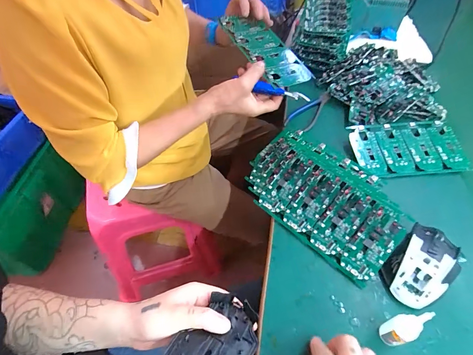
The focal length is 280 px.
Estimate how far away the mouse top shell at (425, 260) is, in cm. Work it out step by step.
Edges: (446, 237), (396, 300)
Actual size ≈ 10.3 cm
Apparent size = √((446 − 396)² + (300 − 237)²) = 80 px
Distance from the camera = focal length × actual size / apparent size = 280 × 10.3 / 80 = 36.0 cm
